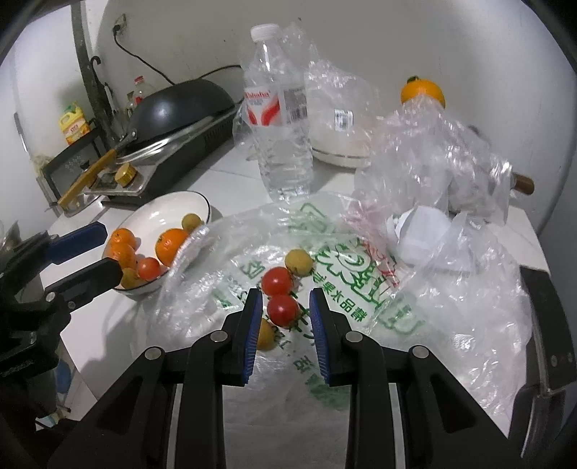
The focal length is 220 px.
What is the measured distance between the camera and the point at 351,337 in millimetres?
77

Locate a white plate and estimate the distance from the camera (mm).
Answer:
(170, 206), 308 mm

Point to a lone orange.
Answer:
[423, 93]

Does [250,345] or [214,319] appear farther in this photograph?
[214,319]

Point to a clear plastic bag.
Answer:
(343,307)

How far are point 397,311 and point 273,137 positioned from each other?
21.5 cm

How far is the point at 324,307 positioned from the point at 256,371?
0.322 feet

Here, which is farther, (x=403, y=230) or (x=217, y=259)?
(x=217, y=259)

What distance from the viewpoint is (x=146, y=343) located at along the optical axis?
0.552 ft

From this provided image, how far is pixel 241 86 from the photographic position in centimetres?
52.8

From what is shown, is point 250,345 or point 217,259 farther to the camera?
point 217,259

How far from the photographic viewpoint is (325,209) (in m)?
0.222

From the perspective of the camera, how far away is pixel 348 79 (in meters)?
0.254

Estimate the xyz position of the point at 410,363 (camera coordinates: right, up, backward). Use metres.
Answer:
(0.045, -0.046, -0.061)

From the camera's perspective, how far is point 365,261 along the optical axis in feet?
0.687

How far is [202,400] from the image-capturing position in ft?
0.157

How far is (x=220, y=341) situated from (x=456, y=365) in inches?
6.87

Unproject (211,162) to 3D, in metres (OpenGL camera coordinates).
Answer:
(-0.159, 0.157, -0.441)

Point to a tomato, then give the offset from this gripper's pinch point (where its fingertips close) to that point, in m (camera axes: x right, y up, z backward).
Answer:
(149, 269), offset (-0.151, 0.000, -0.081)

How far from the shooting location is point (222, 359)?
69mm

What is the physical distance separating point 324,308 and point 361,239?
4.82 inches
